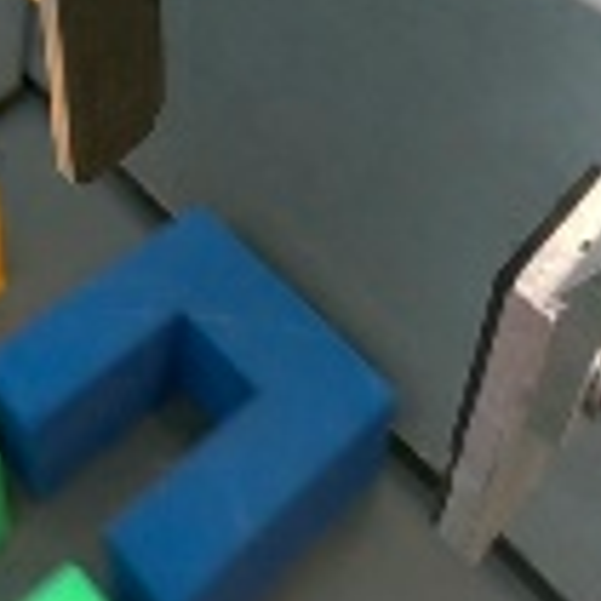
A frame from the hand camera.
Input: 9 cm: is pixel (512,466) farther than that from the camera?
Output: Yes
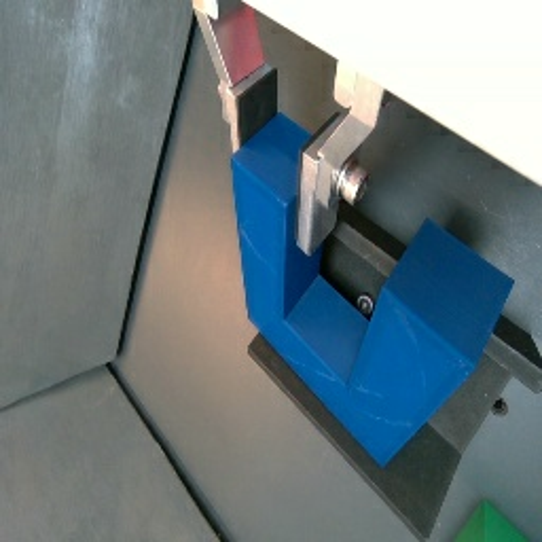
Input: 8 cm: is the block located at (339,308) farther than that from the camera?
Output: Yes
